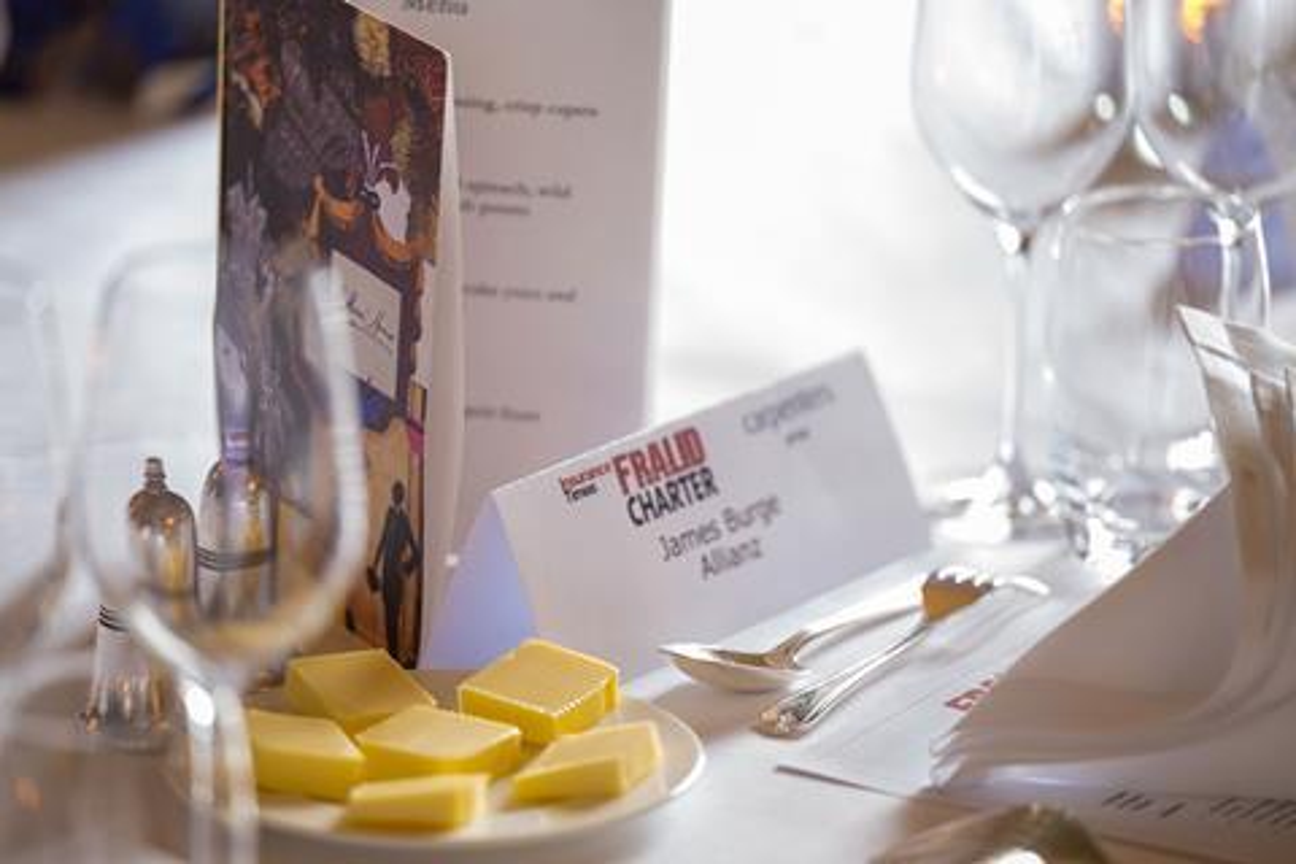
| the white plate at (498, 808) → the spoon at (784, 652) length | 152 mm. |
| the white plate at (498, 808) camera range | 939 mm. |
